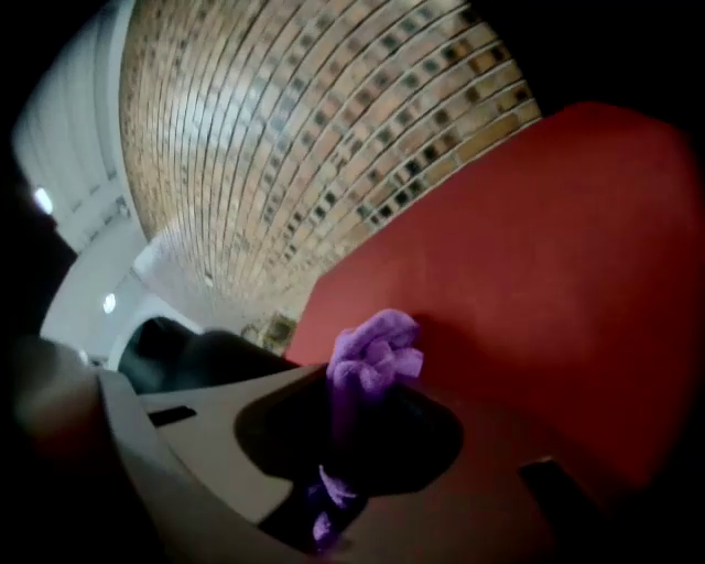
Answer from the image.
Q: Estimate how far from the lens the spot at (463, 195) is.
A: 20.2 cm
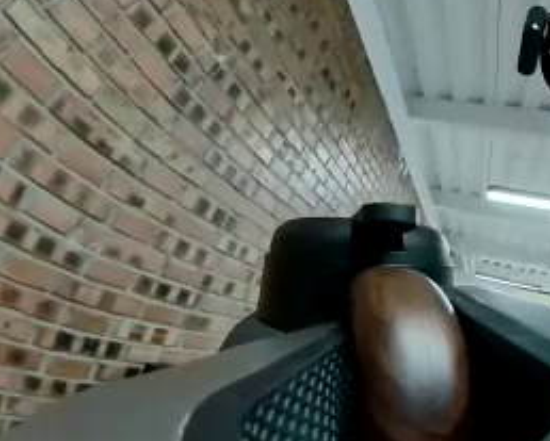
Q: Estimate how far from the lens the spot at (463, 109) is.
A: 193.4 cm
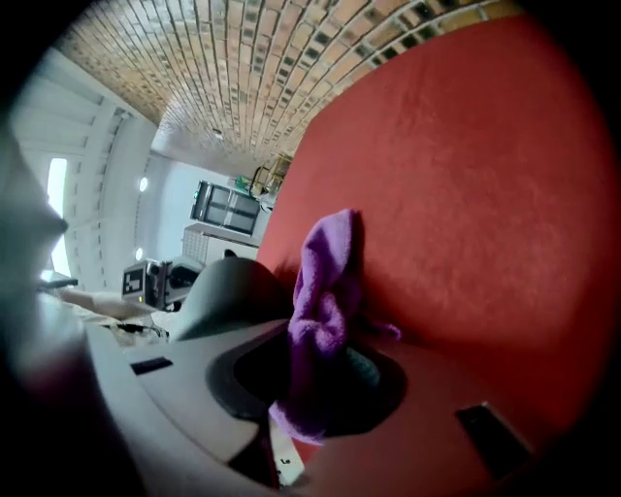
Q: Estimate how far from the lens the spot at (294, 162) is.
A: 42.7 cm
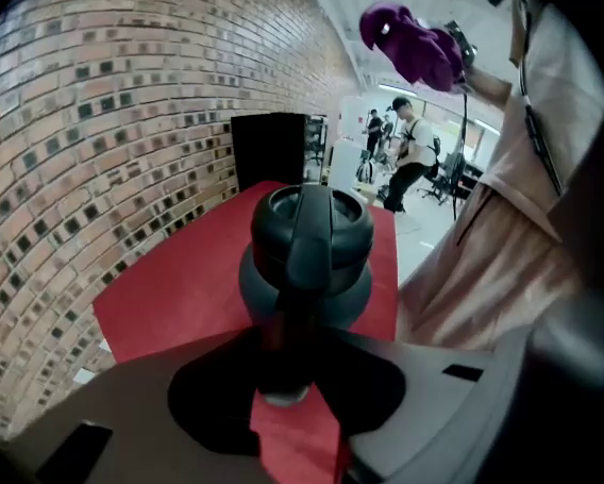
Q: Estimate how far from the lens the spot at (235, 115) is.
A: 68.1 cm
